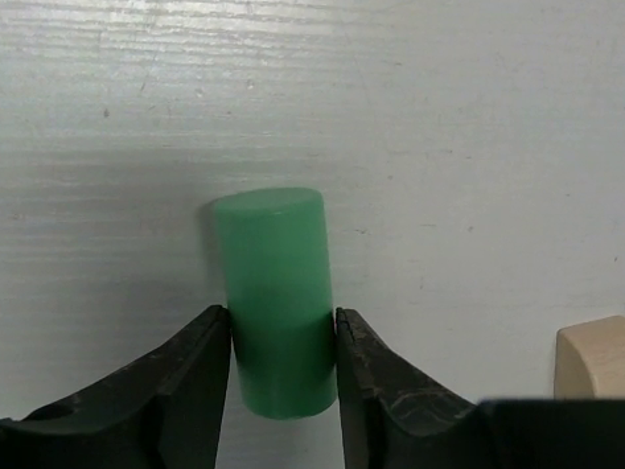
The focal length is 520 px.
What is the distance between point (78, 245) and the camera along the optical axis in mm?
142

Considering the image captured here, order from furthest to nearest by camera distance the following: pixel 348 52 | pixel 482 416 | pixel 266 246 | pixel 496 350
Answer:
pixel 496 350, pixel 348 52, pixel 266 246, pixel 482 416

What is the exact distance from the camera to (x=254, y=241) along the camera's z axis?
13.0cm

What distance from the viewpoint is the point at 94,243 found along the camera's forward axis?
0.143 m

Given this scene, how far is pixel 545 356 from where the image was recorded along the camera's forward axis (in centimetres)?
19.8

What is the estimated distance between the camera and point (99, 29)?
0.432 ft

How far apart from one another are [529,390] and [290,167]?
130mm

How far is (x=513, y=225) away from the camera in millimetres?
179

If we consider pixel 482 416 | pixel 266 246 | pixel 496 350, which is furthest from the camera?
pixel 496 350

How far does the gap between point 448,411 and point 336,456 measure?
12.1 centimetres

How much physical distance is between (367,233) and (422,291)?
0.097 feet

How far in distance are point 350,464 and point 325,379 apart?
0.040 metres

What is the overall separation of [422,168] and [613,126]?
7.3 cm

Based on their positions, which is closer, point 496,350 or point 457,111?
point 457,111

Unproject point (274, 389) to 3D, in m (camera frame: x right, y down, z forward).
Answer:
(-0.010, 0.042, 0.140)

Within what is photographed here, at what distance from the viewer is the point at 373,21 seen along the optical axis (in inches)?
5.91

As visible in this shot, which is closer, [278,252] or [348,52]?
[278,252]

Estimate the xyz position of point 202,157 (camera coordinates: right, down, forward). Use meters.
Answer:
(-0.031, -0.021, 0.146)

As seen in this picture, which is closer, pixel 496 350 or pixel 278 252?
pixel 278 252

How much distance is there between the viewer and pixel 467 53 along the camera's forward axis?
0.526ft

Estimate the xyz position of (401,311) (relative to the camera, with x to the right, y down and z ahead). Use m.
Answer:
(0.030, 0.026, 0.175)

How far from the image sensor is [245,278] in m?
0.133

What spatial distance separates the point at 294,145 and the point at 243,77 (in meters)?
0.024
